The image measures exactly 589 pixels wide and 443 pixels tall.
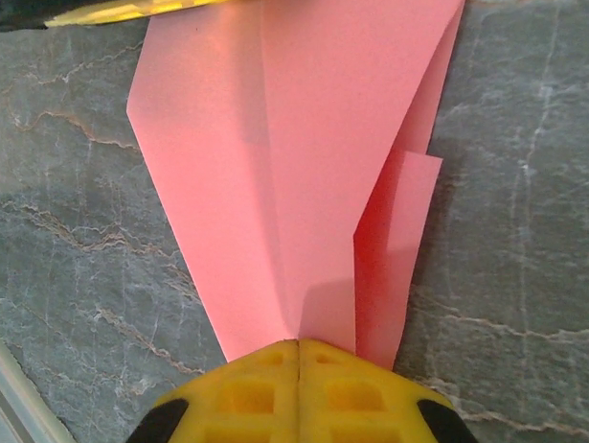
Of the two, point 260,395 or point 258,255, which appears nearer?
point 260,395

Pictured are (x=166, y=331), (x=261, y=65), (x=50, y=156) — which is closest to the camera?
(x=261, y=65)

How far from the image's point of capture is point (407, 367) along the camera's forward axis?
84 mm

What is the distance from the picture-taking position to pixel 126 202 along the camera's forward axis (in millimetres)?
131

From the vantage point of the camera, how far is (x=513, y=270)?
7.3 centimetres

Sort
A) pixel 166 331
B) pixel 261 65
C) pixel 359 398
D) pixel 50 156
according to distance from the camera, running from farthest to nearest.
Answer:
pixel 50 156 → pixel 166 331 → pixel 261 65 → pixel 359 398

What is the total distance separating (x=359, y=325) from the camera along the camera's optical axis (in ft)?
0.28

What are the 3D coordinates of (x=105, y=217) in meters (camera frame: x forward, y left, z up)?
(0.137, 0.069, 0.002)

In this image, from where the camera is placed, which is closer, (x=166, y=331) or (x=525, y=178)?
(x=525, y=178)

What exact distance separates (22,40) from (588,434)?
231 mm

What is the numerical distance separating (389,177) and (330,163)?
0.047 feet

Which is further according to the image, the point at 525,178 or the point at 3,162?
the point at 3,162

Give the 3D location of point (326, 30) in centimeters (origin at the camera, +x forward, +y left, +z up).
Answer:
(8.8, -0.8, 4.5)

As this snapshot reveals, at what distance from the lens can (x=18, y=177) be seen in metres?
0.17

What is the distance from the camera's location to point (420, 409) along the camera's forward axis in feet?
0.20

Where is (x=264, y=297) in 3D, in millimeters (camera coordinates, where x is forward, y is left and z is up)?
(100, 8, -20)

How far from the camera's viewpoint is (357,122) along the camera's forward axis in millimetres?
85

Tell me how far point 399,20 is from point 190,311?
97 millimetres

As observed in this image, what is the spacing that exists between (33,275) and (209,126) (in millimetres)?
112

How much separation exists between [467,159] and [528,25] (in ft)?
0.09

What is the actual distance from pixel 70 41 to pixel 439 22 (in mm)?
141

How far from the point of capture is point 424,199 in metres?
0.08

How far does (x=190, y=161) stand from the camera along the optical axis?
11.6cm
